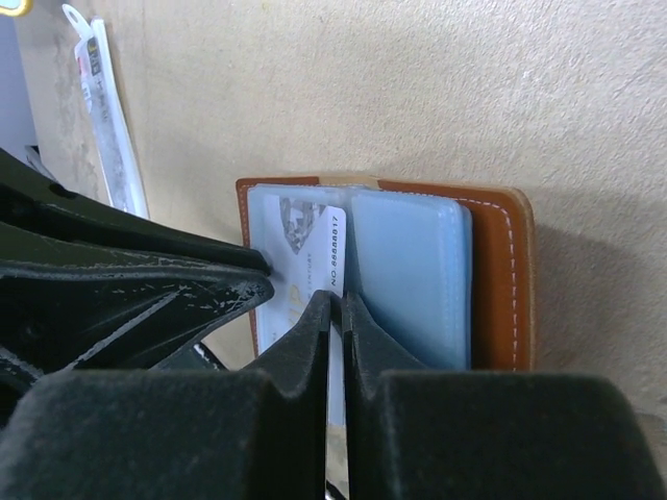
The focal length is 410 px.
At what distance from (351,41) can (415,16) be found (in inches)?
1.01

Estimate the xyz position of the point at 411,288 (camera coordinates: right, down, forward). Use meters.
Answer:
(0.019, 0.009, 0.112)

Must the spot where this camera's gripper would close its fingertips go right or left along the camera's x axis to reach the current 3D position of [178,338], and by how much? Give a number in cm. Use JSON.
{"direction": "left", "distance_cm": 6.2}

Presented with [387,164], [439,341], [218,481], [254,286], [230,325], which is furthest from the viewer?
[230,325]

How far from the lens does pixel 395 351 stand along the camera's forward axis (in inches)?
3.53

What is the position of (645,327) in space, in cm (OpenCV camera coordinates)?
(7.1, 1.7, 9.3)

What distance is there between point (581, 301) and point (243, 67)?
0.529ft

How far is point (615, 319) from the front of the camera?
97 mm

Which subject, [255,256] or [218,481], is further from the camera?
[255,256]

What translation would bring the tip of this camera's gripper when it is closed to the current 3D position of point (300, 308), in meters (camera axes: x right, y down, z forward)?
(-0.015, 0.005, 0.014)

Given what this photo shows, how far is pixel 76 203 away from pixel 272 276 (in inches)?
3.06

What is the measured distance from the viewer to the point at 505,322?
10.0 cm

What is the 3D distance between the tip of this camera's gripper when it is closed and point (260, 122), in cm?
8.8

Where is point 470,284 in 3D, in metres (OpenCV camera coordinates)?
(0.032, 0.007, 0.101)

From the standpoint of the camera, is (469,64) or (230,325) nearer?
(469,64)

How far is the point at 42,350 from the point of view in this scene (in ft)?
0.437

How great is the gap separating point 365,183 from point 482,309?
0.202 ft

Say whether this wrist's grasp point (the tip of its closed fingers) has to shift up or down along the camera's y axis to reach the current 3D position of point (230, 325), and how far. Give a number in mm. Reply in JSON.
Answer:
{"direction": "down", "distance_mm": 27}

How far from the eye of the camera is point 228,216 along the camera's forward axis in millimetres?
220

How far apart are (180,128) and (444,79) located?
17.5cm

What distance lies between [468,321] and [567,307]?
0.089 ft

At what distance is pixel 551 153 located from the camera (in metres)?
0.099

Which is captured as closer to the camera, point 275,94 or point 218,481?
point 218,481

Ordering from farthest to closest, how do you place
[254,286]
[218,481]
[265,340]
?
[265,340]
[254,286]
[218,481]

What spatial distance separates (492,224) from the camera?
9.7cm

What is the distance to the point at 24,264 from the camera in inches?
4.51

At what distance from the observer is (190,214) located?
0.835ft
